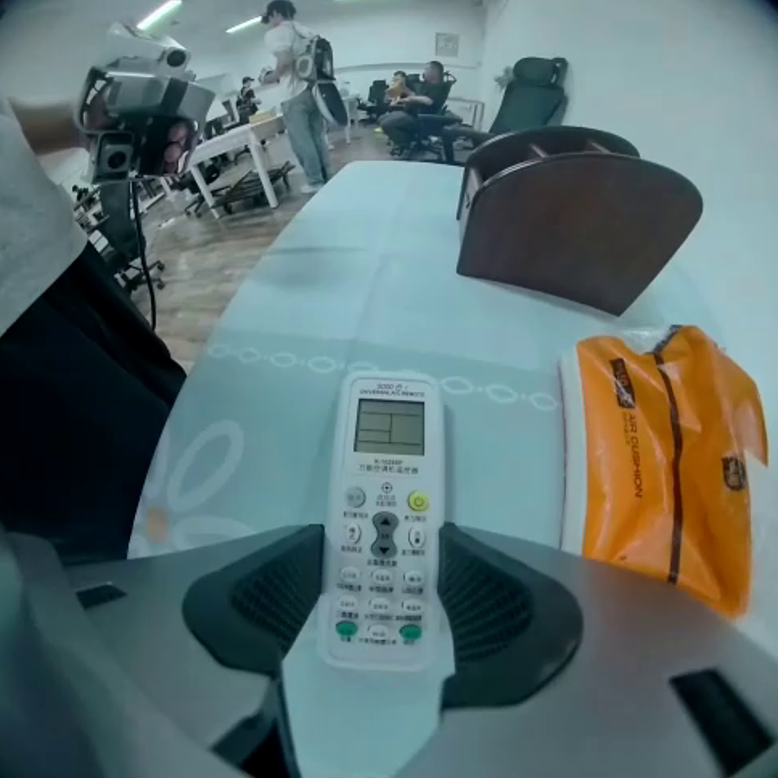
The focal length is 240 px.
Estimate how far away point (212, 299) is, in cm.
129.3
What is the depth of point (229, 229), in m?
1.663
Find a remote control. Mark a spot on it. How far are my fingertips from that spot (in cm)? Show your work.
Where the fingertips would meet: at (366, 527), depth ≈ 10.7 cm
Remote control: at (376, 610), depth ≈ 8.5 cm
Forward = object depth − fingertip depth = 8.5 − 10.7 = -2.2 cm
Right of the fingertips ≈ 0.5 cm
Down from the fingertips ≈ 2.8 cm
Total distance = √(forward² + right² + down²) = √((-2.2)² + 0.5² + 2.8²) = 3.6 cm
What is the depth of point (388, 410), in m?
0.107
